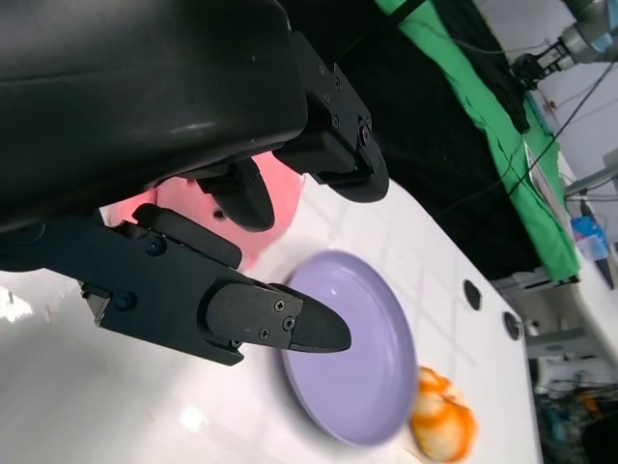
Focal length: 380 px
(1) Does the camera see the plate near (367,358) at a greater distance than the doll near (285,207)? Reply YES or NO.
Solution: YES.
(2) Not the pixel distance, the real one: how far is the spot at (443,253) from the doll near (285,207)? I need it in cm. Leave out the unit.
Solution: 46.0
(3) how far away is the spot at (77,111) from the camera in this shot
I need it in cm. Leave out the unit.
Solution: 5.5
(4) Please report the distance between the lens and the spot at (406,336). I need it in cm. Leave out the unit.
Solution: 47.3
